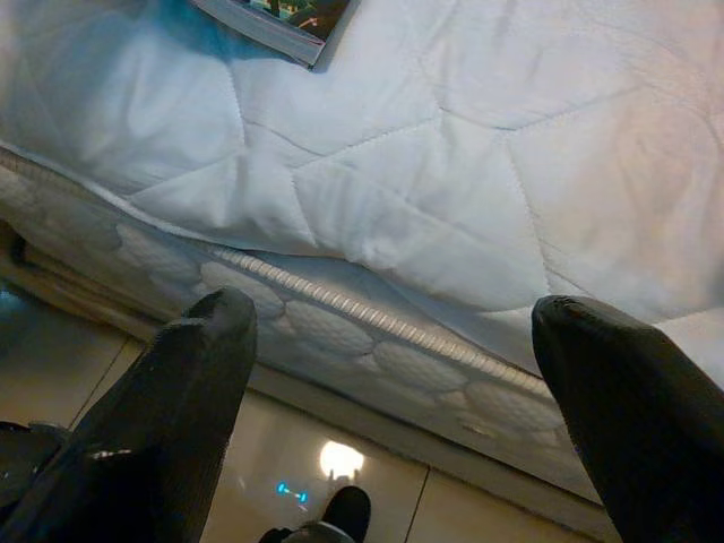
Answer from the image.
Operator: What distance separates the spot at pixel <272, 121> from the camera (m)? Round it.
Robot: 0.25 m
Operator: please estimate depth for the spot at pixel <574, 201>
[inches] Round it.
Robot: 9 in
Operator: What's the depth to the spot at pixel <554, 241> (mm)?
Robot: 226 mm
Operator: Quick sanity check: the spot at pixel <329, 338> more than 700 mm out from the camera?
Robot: No
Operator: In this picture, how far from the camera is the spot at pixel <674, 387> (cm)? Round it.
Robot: 6 cm
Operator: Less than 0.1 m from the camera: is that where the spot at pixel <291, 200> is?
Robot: No
